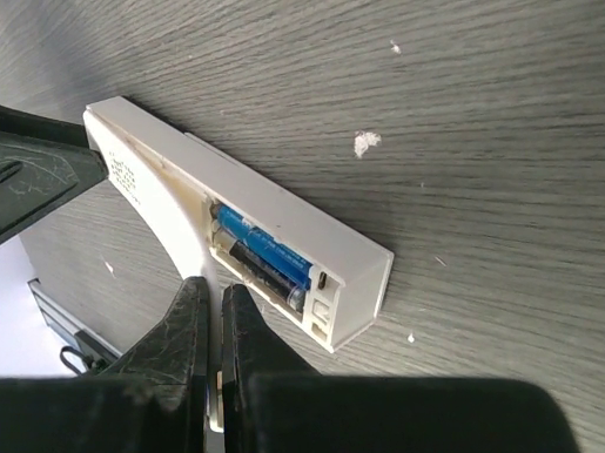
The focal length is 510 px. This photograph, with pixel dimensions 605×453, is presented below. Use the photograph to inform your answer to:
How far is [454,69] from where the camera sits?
11.6 cm

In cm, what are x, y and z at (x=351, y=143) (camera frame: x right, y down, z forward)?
(1.3, -2.3, 14.6)

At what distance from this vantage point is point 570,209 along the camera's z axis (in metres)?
0.11

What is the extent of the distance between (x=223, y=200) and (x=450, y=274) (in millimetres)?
71

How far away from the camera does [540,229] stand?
0.388ft

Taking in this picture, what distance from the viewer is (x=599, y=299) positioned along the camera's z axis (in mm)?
116

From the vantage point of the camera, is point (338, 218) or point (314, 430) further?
point (338, 218)

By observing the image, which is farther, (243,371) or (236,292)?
(236,292)

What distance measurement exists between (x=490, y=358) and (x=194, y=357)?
9.0 cm

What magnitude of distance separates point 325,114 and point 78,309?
0.46 metres

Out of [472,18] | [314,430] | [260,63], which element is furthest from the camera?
[260,63]

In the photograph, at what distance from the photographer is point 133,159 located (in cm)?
18.7

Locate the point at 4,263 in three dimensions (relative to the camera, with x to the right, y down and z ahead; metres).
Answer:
(-0.430, 0.053, 0.677)

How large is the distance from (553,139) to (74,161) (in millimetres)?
175

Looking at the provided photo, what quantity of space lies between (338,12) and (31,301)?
73.2 centimetres

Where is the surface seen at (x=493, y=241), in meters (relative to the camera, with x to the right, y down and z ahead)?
(0.044, 0.004, 0.127)

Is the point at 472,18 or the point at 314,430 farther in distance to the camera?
the point at 472,18

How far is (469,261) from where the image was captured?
13.5cm

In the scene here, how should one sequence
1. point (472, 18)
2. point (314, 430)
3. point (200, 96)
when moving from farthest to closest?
point (200, 96) > point (472, 18) > point (314, 430)

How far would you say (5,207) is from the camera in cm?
20.5

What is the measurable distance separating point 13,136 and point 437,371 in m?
0.18

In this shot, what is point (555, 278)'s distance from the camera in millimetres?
121

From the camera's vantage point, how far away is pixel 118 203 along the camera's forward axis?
0.969 ft
